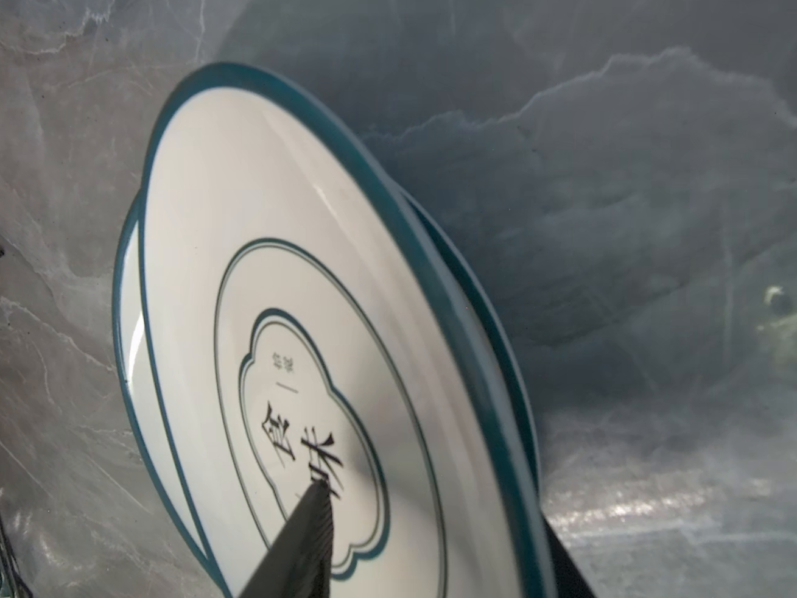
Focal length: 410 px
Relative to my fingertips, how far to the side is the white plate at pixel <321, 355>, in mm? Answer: 26 millimetres left.
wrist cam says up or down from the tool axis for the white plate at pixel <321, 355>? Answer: Up.
